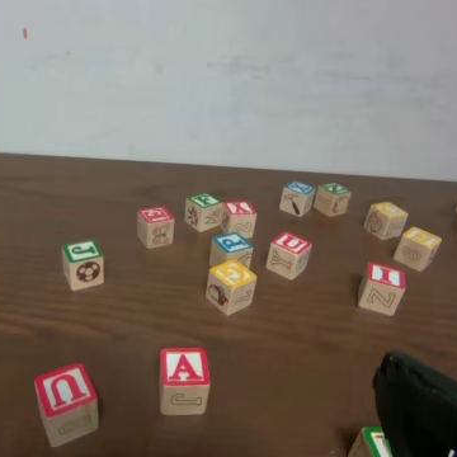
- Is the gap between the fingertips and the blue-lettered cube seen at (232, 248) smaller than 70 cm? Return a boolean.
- True
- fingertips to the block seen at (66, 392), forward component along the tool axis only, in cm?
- Approximately 10.4 cm
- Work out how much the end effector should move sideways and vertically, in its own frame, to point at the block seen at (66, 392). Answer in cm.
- Left 6.0 cm / down 12.1 cm
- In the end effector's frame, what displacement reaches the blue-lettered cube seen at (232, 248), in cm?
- Right 5.8 cm / down 10.9 cm / forward 26.1 cm
